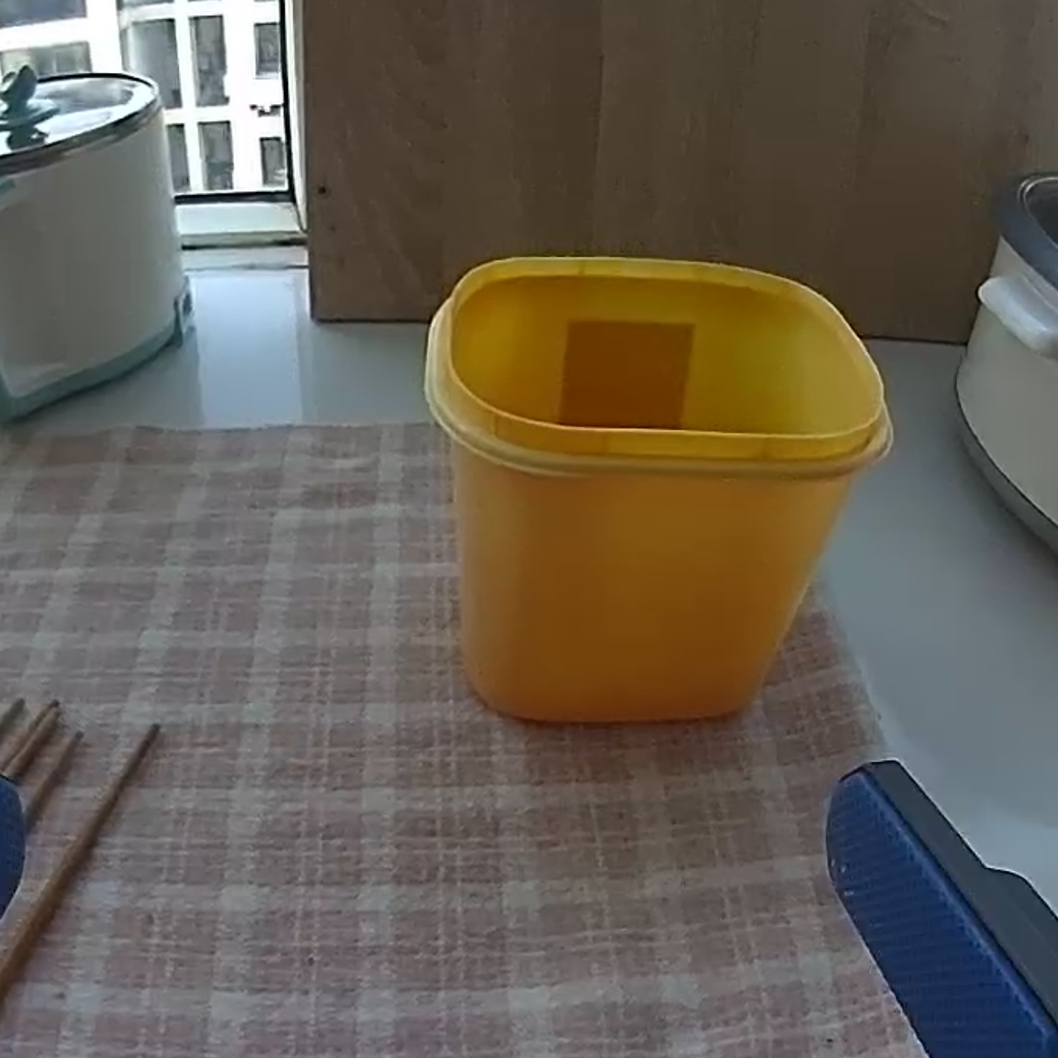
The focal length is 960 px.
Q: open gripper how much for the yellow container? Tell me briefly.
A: The breadth of the yellow container is about 12.0 centimetres.
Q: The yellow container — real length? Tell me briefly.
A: The estimate for the length of the yellow container is 16.9 centimetres.
